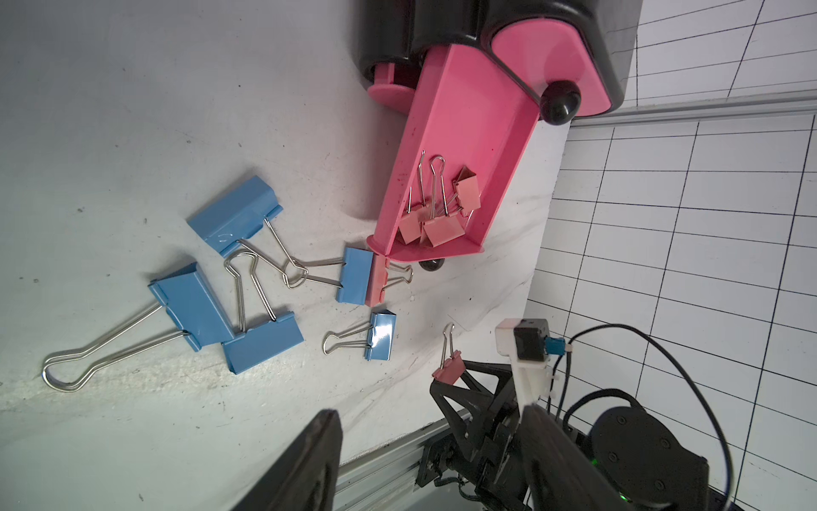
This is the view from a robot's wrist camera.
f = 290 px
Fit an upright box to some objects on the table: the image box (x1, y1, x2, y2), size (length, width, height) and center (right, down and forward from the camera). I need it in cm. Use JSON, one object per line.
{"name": "blue binder clip", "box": [188, 176, 283, 258], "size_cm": [5.0, 2.8, 1.8], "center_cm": [-11.6, -2.5, 20.0]}

